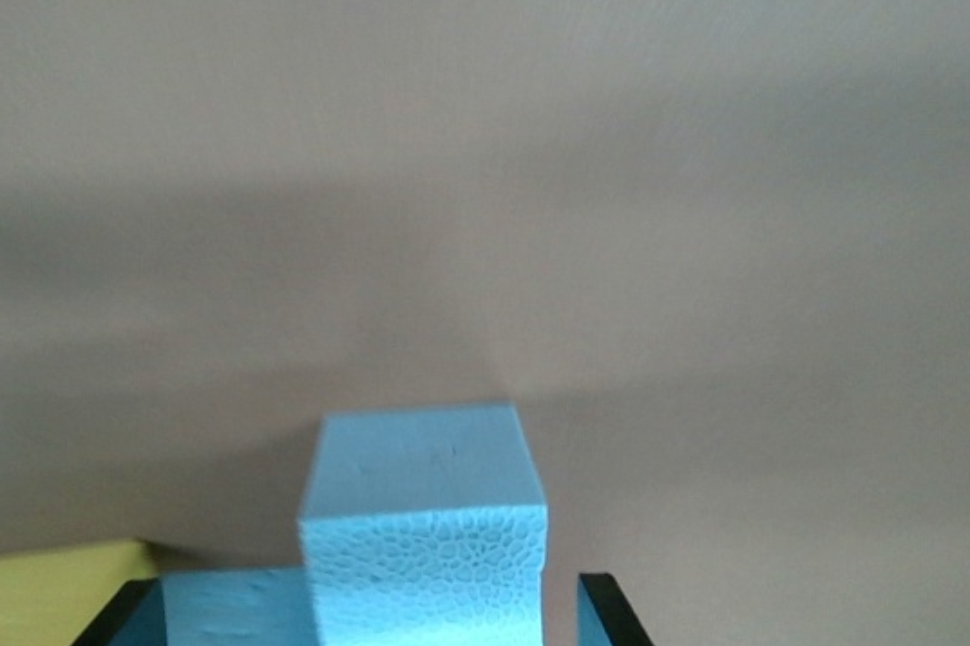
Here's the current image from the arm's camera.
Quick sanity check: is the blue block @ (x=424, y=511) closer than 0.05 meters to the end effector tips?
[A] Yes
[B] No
[A]
